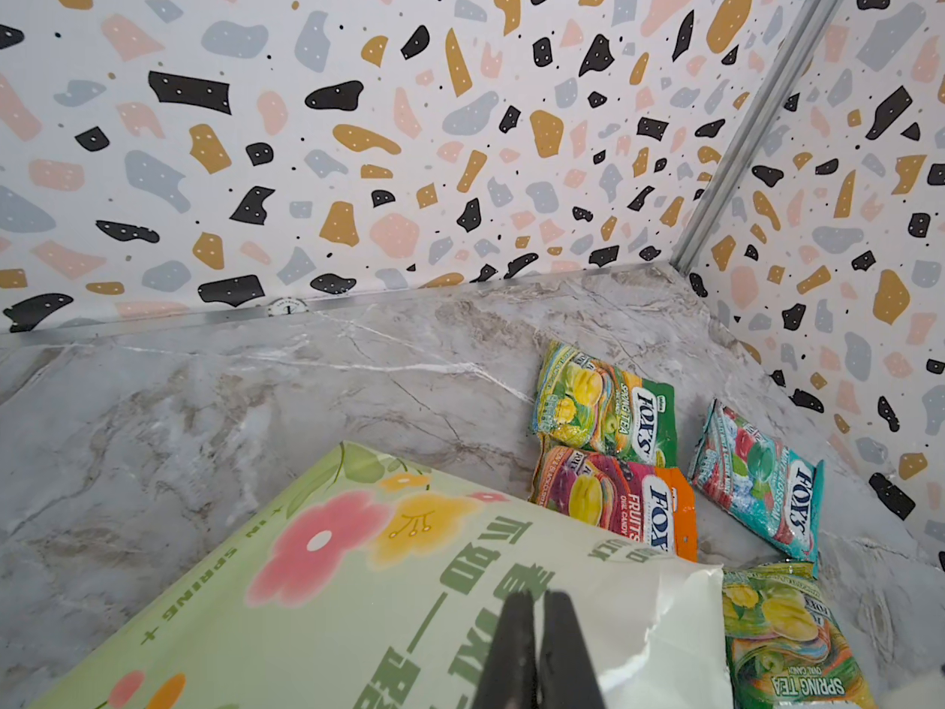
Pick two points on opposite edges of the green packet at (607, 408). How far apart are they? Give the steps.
Actual span ≈ 16.5 cm
Edges: (537, 385), (675, 430)
Span in the image = √((675 − 537)² + (430 − 385)²) = 145 px
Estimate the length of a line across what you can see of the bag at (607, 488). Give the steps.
Actual span ≈ 15.9 cm
Edges: (539, 465), (695, 519)
Span in the image = √((695 − 539)² + (519 − 465)²) = 165 px
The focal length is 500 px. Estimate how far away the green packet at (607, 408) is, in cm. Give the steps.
Depth = focal length × actual span ÷ span in the image = 500 × 16.5 ÷ 145 = 56.9 cm
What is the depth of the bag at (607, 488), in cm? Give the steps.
Depth = focal length × actual span ÷ span in the image = 500 × 15.9 ÷ 165 = 48.2 cm
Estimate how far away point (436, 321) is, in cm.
58.1
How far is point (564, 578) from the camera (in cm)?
16.6
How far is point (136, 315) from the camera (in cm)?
48.2
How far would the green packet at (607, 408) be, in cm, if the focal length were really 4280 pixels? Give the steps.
Depth = focal length × actual span ÷ span in the image = 4280 × 16.5 ÷ 145 = 487.0 cm
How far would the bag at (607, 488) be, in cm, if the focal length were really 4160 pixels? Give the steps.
Depth = focal length × actual span ÷ span in the image = 4160 × 15.9 ÷ 165 = 400.9 cm
